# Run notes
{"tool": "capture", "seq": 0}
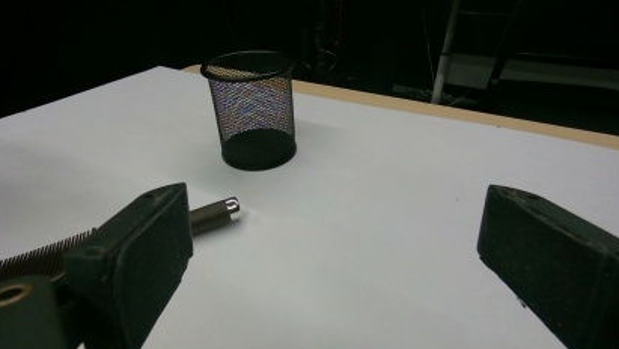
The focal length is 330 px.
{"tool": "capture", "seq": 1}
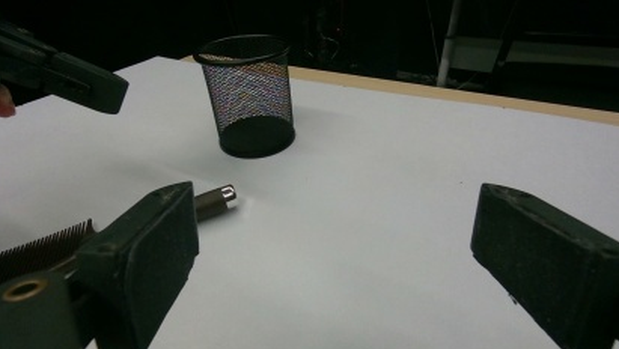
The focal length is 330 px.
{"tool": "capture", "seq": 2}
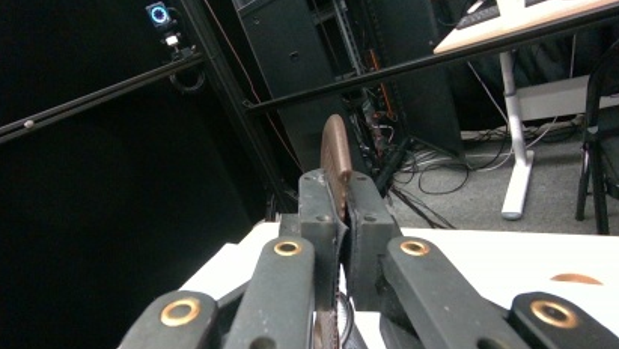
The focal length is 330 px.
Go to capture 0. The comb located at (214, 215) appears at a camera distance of 26 centimeters.
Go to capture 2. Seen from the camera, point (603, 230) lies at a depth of 79 centimeters.
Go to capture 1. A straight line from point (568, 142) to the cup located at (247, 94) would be 31 centimeters long.
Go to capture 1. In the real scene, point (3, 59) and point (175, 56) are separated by 156 centimeters, point to point.
